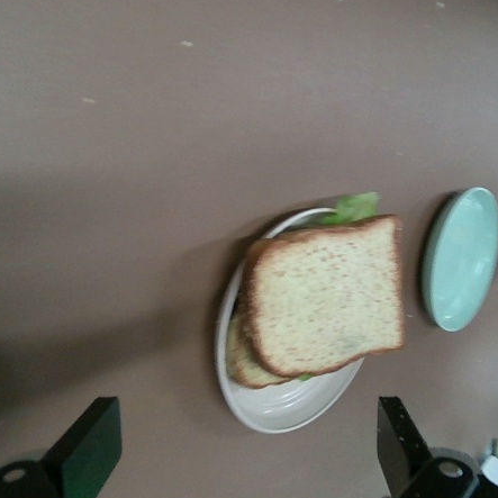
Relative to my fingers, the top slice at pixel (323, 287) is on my right.
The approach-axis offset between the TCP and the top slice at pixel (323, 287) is 18 centimetres.
